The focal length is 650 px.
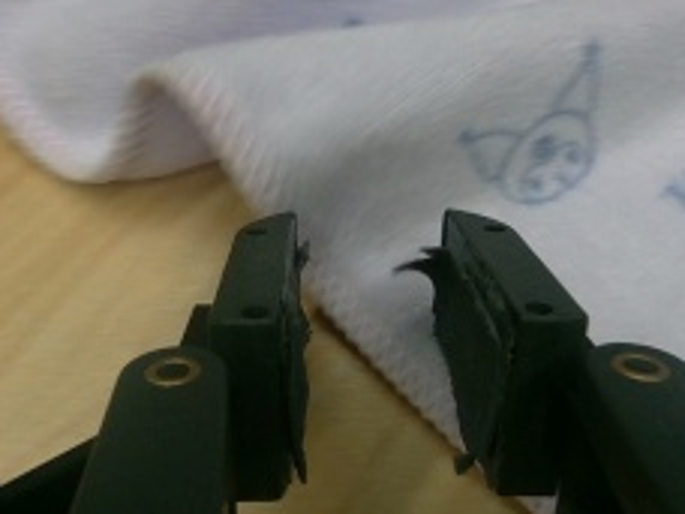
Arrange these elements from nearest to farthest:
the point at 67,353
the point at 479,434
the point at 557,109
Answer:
1. the point at 479,434
2. the point at 67,353
3. the point at 557,109

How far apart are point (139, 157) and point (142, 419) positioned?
68 mm

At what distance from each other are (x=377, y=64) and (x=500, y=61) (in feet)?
0.084

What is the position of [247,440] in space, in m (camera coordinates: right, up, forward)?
(-0.011, -0.022, 0.078)

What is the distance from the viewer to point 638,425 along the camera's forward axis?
6.4 centimetres

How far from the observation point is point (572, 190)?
0.450 feet

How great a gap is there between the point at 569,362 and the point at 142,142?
83 millimetres

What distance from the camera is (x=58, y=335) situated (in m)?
0.116

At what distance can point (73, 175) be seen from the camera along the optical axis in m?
0.120

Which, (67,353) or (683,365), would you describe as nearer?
(683,365)

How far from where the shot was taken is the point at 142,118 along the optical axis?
0.118 metres

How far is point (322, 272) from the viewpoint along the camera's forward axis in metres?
0.114

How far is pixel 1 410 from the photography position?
0.352 feet

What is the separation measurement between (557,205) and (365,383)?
5.5cm

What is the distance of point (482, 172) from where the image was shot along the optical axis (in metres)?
0.132

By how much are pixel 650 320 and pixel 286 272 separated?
74 millimetres

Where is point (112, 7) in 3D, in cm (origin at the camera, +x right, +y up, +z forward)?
(-4.9, 5.4, 13.9)

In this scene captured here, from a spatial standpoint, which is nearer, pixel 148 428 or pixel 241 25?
pixel 148 428

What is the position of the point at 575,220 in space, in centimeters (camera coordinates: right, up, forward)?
(4.7, 0.7, 13.3)

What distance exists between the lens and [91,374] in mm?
113

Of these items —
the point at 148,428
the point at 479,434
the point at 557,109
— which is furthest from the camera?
the point at 557,109
